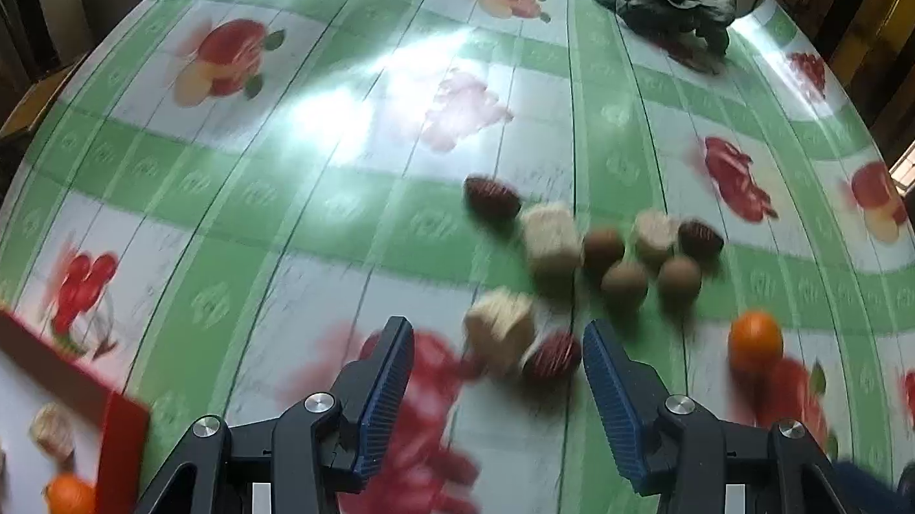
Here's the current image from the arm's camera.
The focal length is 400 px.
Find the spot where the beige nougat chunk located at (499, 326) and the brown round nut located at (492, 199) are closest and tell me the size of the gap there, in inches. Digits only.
2
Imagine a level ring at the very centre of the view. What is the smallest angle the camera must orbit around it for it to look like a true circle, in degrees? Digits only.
31
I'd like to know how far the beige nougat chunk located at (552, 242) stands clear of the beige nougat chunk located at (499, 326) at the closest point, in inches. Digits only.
1
